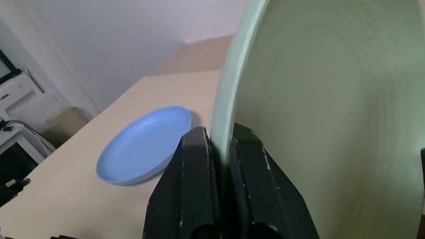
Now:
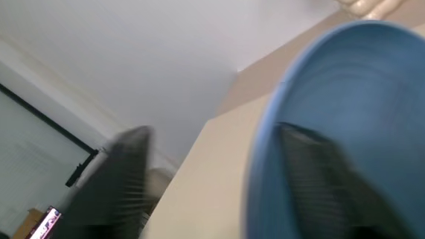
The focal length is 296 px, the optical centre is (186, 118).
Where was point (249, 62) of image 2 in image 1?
[197, 39]
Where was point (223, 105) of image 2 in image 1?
[161, 69]
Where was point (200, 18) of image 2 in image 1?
out of view
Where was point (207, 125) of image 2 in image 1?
[140, 82]
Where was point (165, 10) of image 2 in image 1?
out of view
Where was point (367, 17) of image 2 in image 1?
hidden
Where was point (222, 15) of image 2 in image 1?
out of view
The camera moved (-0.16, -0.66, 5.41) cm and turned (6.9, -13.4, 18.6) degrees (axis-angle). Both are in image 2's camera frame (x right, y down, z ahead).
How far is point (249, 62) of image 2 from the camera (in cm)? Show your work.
Match in image 1: (197, 39)
Lens distortion: small
Without the rotation = (197, 39) rotated by (-6.9, 13.4, -18.6) degrees = (245, 64)
Shift in x = 245 - 249 = -4 px, too small to triangulate
Depth ≈ 85.4 cm
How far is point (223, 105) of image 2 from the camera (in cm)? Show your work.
Match in image 1: (161, 69)
Lens distortion: small
Without the rotation = (161, 69) rotated by (-6.9, 13.4, -18.6) degrees = (221, 104)
Shift in x = 221 - 223 = -2 px, too small to triangulate
Depth ≈ 83.4 cm
